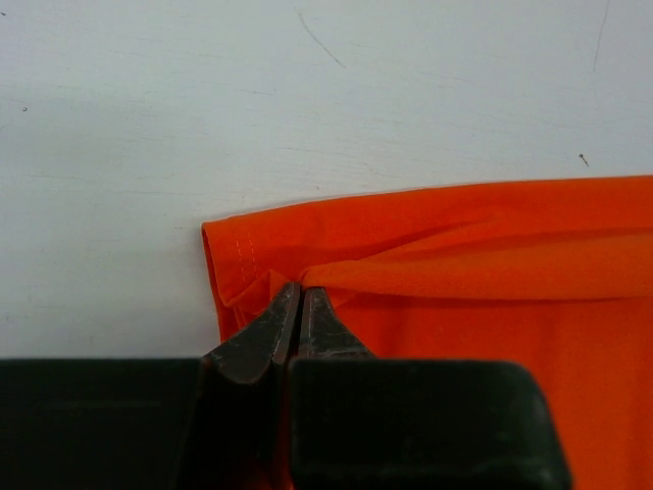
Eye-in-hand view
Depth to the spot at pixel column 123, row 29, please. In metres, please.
0.198
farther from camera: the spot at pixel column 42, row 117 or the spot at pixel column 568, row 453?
spot at pixel column 568, row 453
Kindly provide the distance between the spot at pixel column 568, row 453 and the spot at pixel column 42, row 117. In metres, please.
0.309
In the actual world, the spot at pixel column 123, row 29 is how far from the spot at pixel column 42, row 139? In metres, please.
0.070
